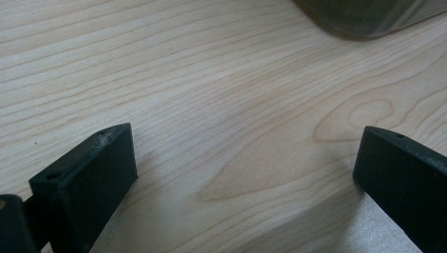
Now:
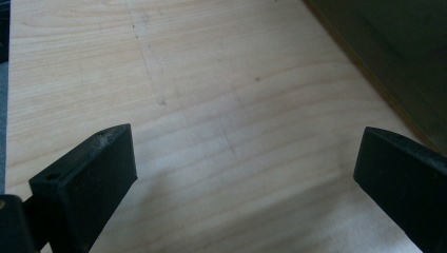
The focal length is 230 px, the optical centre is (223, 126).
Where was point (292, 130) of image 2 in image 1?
[201, 12]
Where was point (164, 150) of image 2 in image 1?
[91, 30]
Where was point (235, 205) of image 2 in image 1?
[146, 62]
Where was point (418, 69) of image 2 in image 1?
out of view
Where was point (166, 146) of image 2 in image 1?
[92, 27]
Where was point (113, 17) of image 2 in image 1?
out of view
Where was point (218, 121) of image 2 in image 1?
[139, 9]
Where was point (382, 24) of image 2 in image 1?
out of view
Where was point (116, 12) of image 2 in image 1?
out of view
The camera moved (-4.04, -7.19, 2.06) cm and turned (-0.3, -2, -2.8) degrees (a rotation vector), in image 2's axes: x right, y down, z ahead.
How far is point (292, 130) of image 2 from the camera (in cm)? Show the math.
Same point in image 1: (201, 12)
Lens distortion: small
Corrected for the turn = (201, 12) rotated by (0.3, 2, 2.8) degrees = (215, 10)
Parallax in y = 10 − 130 = -120 px
Pixels from centre = 10 − 126 = -116 px
Depth = (focal length × move down − pixels from centre × move ahead) / parallax = (230 × (-7.19) − (-116) × 2.06) / (-120) = (-1653.7 − (-238.96)) / (-120) = -1414.74 / (-120) = 11.8 cm
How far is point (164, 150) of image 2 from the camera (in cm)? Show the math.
Same point in image 1: (91, 30)
Lens distortion: small
Corrected for the turn = (91, 30) rotated by (0.3, 2, 2.8) degrees = (106, 24)
Parallax in y = 24 − 150 = -126 px
Pixels from centre = 24 − 126 = -102 px
Depth = (focal length × move down − pixels from centre × move ahead) / parallax = (230 × (-7.19) − (-102) × 2.06) / (-126) = (-1653.7 − (-210.12)) / (-126) = -1443.58 / (-126) = 11.5 cm
